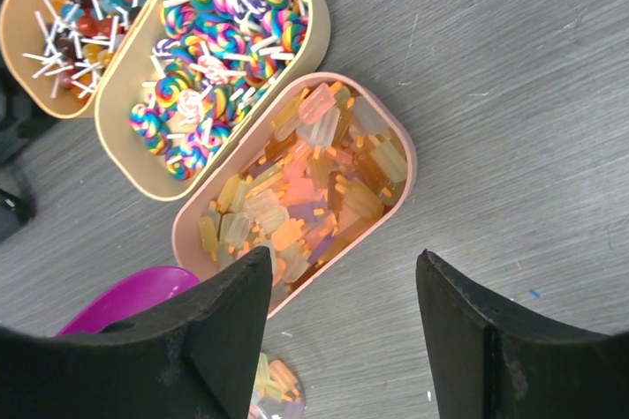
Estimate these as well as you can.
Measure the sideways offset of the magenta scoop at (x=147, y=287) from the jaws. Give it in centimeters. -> 11.7 cm left
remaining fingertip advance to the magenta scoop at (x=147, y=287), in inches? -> approx. 1.1 in
